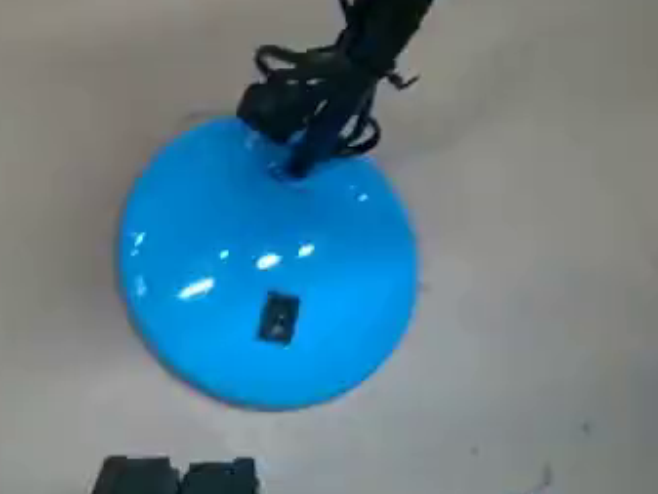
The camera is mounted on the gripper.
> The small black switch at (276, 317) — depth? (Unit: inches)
Roughly 12.0 inches from the viewpoint.
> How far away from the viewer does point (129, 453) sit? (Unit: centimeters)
Roughly 30.4 centimeters.
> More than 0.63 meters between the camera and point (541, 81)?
no
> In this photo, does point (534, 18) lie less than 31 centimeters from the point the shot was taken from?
no
